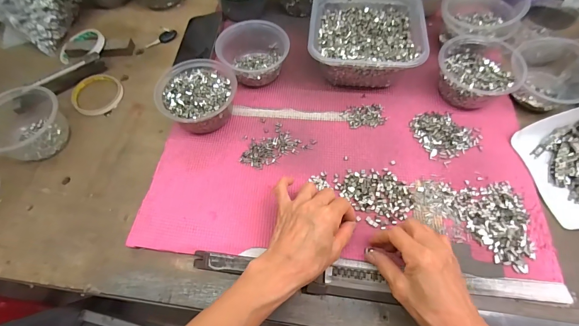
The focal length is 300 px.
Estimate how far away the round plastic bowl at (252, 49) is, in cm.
49.5
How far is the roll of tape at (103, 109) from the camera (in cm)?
52.3
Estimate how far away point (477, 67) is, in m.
0.439
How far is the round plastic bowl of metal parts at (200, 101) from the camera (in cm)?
46.5
